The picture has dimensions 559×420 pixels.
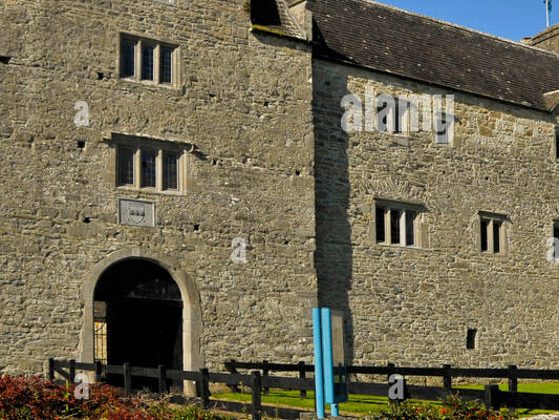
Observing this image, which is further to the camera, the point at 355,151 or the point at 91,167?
the point at 355,151

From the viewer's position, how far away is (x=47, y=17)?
22498 millimetres

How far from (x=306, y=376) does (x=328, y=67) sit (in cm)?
807

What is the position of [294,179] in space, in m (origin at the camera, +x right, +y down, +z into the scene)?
(0.36, -0.74, 25.09)

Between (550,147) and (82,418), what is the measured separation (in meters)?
23.4

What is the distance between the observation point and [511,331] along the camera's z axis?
29.5 m

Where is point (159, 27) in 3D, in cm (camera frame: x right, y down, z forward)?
(-267, -410, 2382)

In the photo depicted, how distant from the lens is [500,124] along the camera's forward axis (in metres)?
30.3

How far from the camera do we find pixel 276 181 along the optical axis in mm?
24830

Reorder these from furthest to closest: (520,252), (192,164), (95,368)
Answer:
(520,252) > (192,164) > (95,368)

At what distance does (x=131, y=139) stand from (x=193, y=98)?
5.91ft

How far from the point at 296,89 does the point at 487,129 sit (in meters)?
7.19

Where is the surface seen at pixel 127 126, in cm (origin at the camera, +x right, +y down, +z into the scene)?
(-326, -181, 2308)

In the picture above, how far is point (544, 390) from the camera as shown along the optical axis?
87.0 feet

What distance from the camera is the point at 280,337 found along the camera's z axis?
24411mm

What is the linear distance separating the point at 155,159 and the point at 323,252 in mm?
5226

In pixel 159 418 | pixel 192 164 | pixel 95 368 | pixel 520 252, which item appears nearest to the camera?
pixel 159 418

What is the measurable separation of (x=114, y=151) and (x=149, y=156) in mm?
868

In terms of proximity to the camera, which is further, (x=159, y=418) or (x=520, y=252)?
(x=520, y=252)

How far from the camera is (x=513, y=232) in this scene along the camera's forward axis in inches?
1178

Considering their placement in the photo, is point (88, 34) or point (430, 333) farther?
point (430, 333)

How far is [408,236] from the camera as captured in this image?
28019mm

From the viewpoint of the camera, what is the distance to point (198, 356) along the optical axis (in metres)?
23.1
